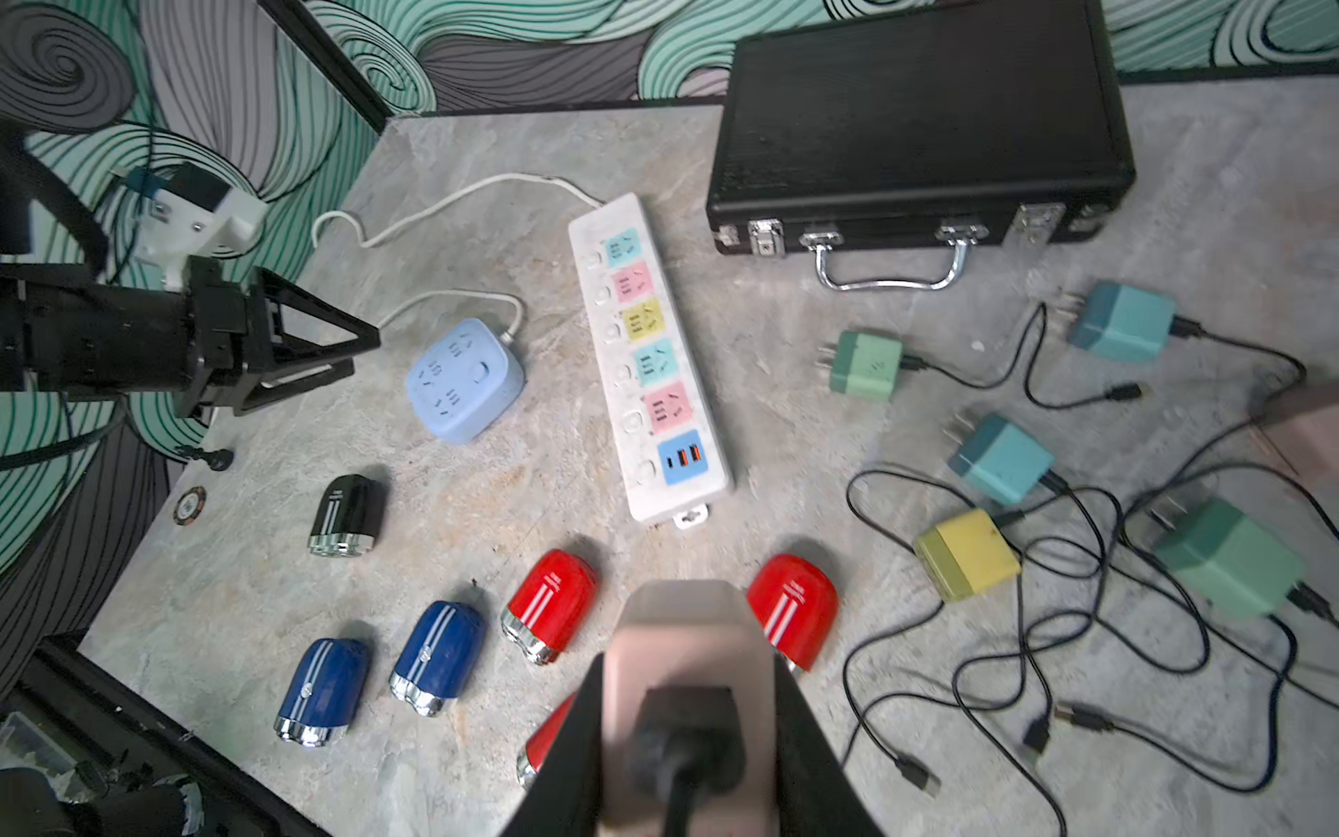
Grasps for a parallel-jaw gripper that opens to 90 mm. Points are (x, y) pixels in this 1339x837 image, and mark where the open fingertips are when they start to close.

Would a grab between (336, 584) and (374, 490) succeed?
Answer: No

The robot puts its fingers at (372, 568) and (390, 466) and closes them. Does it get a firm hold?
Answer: No

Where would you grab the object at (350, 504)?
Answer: [[350, 571], [368, 470]]

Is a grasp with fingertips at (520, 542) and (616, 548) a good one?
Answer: No

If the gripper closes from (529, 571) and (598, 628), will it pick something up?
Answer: Yes

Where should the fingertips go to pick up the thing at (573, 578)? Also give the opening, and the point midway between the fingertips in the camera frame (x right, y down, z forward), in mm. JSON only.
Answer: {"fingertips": [[524, 566], [600, 648]], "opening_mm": 89, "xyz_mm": [-93, 138, 363]}

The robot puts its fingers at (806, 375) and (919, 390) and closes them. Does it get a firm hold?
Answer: Yes

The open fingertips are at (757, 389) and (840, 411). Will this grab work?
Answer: No

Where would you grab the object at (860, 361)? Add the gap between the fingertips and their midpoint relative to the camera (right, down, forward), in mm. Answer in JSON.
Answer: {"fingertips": [[820, 365], [909, 384]], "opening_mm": 67, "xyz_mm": [145, -29, 372]}

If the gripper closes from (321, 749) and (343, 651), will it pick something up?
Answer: No

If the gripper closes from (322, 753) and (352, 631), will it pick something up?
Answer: Yes

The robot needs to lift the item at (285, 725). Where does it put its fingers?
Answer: [[328, 759], [345, 627]]

